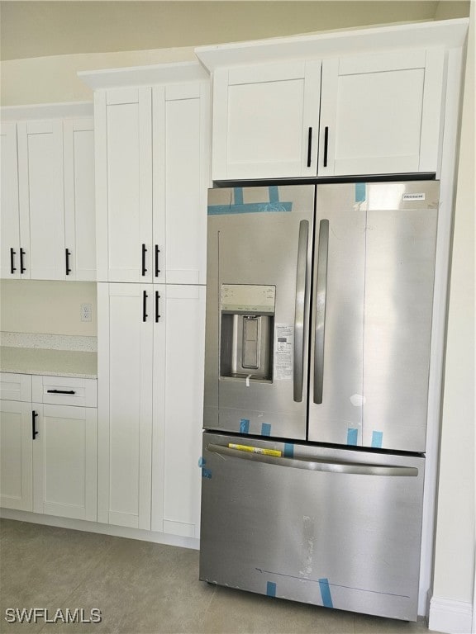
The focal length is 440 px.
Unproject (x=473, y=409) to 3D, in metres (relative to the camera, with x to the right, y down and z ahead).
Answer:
(0.97, 0.38, 1.81)

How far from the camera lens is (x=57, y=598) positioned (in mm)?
2027

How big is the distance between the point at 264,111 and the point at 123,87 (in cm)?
86

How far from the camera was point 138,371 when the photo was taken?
2363 millimetres

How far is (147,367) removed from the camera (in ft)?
7.70

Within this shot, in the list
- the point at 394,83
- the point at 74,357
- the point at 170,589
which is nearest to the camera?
the point at 394,83

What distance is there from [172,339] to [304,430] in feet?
2.76

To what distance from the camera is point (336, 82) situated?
183 centimetres

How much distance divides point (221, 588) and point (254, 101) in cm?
227

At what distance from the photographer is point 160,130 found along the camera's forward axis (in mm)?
2258

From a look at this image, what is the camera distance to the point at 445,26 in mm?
1676

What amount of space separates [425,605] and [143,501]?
1.44m

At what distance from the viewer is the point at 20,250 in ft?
9.18

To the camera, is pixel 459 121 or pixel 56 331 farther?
pixel 56 331

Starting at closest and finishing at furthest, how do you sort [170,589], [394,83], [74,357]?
[394,83] → [170,589] → [74,357]

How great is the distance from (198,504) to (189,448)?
0.30 metres

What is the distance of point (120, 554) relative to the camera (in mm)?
2357

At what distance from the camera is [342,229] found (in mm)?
1808

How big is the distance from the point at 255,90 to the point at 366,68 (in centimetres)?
47

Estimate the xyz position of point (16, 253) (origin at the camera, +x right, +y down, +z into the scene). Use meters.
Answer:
(-1.42, -0.40, 2.81)

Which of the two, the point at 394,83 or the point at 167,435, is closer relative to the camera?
the point at 394,83

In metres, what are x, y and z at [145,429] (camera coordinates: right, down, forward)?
(-0.50, 0.61, 2.36)

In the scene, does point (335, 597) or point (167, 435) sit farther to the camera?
point (167, 435)
